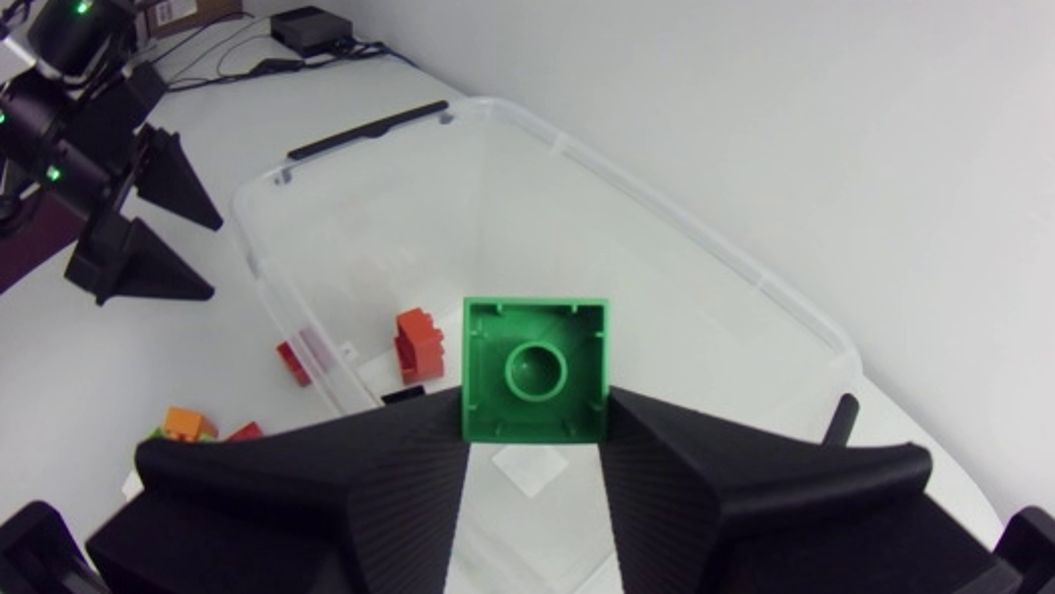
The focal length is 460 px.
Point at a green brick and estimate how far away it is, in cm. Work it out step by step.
Location: (534, 340)
Endpoints: (464, 370), (606, 370)
Apparent span = 606 - 464 = 142 px
Real span ≈ 3.2 cm
Depth = focal length × real span / apparent span = 460 × 3.2 / 142 = 10.4 cm
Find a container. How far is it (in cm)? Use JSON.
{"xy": [454, 209], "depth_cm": 31.8}
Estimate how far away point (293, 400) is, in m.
0.299
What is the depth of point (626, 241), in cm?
25.6
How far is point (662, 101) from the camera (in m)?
0.473
